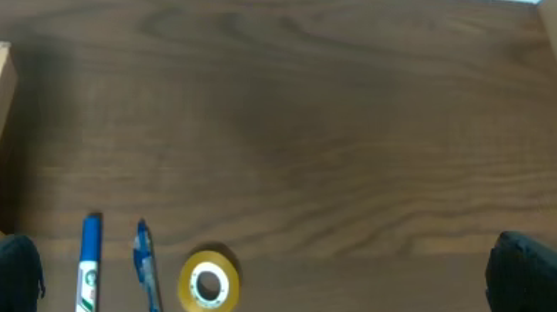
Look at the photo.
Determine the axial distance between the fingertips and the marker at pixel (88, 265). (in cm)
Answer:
22.7cm or so.
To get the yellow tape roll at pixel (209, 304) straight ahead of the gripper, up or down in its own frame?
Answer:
Move the gripper down.
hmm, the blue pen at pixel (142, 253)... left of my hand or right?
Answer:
Should be left.
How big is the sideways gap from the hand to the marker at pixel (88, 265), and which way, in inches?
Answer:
From here, 5.9in left.
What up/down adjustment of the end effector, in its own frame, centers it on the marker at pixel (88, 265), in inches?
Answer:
The gripper should go 8.7in down.
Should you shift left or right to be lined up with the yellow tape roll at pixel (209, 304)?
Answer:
Left for the yellow tape roll at pixel (209, 304).
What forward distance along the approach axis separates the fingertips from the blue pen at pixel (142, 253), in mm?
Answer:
About 249mm along the axis.
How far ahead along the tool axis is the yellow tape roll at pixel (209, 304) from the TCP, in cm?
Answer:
Still 21.6cm.
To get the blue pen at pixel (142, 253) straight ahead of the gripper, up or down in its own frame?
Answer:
You'd move down.
